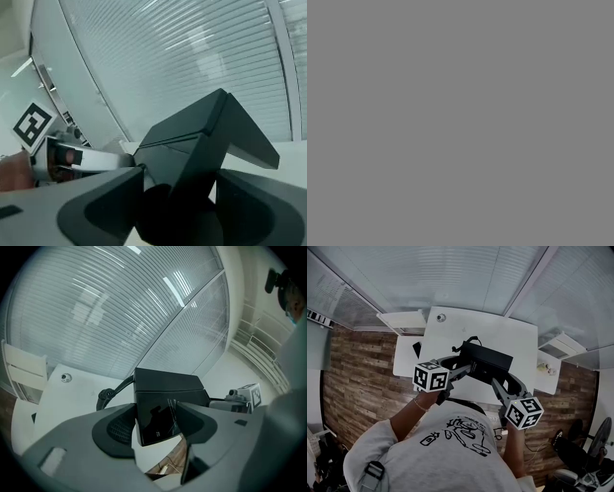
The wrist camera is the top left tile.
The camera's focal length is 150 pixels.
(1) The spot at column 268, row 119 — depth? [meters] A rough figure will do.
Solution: The camera is 0.47 m from the spot at column 268, row 119.
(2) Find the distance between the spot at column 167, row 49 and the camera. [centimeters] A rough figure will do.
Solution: Maybe 57 cm.
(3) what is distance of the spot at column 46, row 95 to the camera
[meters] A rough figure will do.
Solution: 2.54 m, roughly.
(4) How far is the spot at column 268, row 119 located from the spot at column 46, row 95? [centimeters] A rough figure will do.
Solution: Roughly 322 cm in a straight line.
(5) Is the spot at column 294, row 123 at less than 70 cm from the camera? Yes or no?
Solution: Yes
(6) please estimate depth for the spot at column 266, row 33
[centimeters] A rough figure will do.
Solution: It's 31 cm away.
